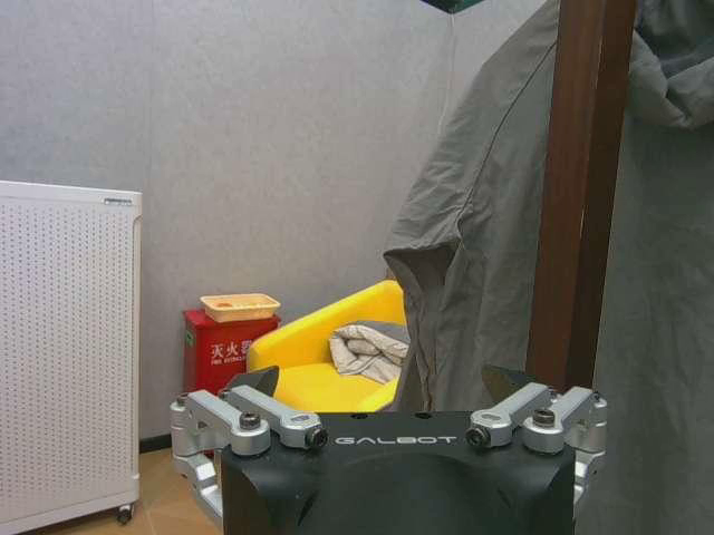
(1) Judging by depth only, is the surface at column 318, row 212 nearer to the viewer than the surface at column 145, row 278? (Y/N)
Solution: N
(2) Judging by depth only, is the surface at column 108, row 192 nearer to the viewer than the red box located at column 229, row 351? (Y/N)
Solution: Y
(3) Judging by depth only, is the yellow chair located at column 325, row 373 nearer to the viewer than the surface at column 396, row 57? (Y/N)
Solution: Y
(4) Judging by depth only, is the surface at column 320, row 349 nearer to the viewer than the surface at column 94, row 465? (Y/N)
Solution: N
(5) Estimate the camera's range to the surface at column 186, row 212. (Unit: meters) No need to be exact. Answer in a sentence.
Solution: The camera is separated from the surface at column 186, row 212 by 1.5 m.
(6) How far is it from the surface at column 94, row 465 over to the yellow chair located at column 325, row 373, in meters? No need to be exact. Answer in a sentence.
Solution: The real-world distance between the surface at column 94, row 465 and the yellow chair located at column 325, row 373 is approximately 0.8 m.
